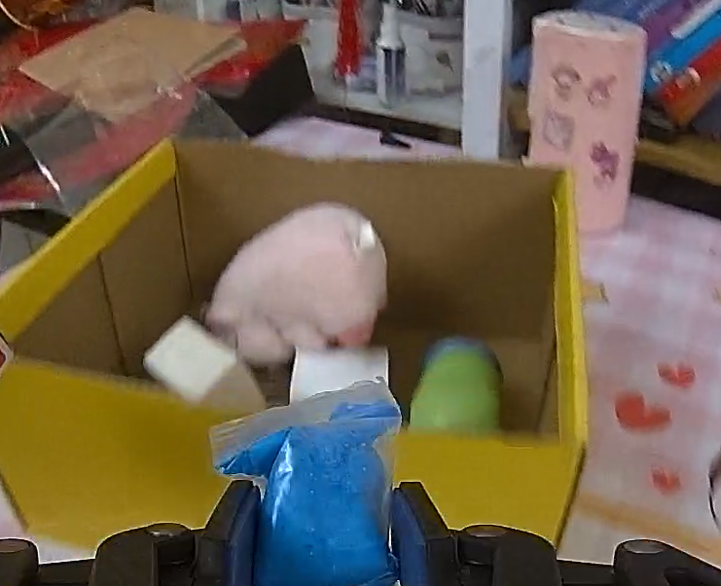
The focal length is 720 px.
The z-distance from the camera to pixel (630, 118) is 51.3 cm.
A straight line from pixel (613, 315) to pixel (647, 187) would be 25.8 cm long.
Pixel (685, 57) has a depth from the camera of 61.8 cm.
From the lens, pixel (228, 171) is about 42.3 cm away.
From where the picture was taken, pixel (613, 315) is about 46.8 cm away.
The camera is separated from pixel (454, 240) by 41.3 cm.
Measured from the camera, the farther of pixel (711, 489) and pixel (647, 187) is pixel (647, 187).
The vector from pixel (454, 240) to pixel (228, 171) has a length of 13.9 cm.
